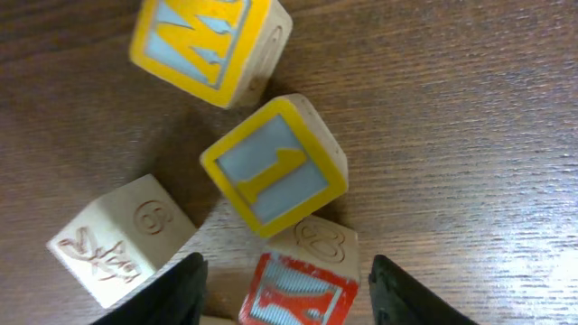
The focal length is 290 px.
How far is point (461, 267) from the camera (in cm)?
10.8
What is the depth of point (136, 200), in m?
0.106
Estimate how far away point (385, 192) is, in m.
0.106
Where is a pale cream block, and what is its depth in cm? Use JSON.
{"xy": [125, 235], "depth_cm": 9.6}
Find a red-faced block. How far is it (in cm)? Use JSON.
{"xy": [305, 280], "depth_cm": 8.6}
